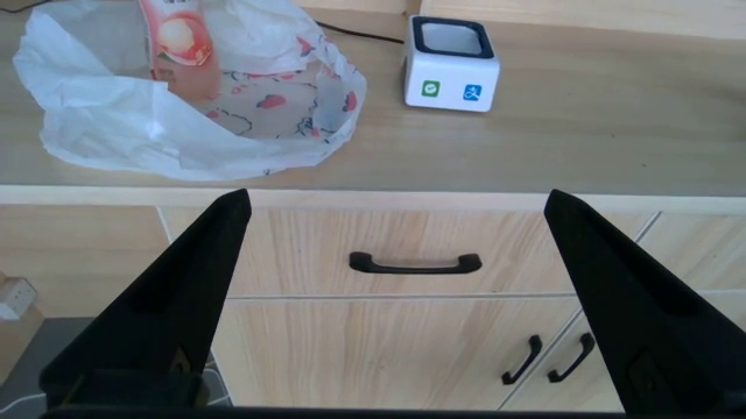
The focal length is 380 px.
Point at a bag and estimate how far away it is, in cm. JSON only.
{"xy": [185, 116], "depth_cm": 23.4}
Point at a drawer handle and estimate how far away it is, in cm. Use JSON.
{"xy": [415, 270], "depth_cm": 36.3}
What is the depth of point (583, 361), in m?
0.57
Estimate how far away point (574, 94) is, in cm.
48.9
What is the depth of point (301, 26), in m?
0.43
